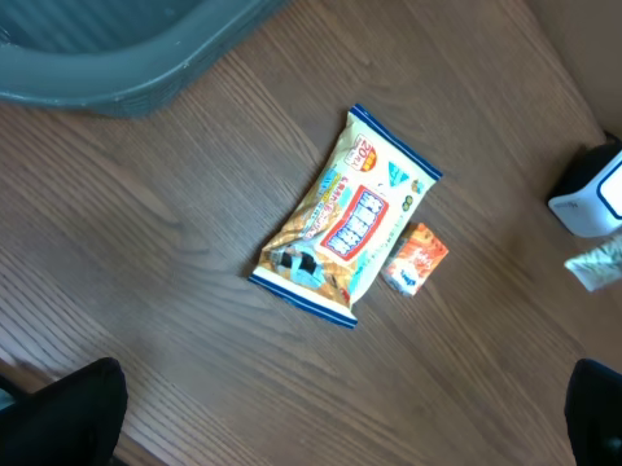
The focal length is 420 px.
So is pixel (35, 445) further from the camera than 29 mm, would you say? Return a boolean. true
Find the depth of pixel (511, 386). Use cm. around 57.2 cm
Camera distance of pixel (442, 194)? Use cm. around 52.7 cm
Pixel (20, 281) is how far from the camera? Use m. around 0.394 m
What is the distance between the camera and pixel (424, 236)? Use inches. around 19.2 in
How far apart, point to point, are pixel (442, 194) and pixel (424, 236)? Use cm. around 7.3 cm
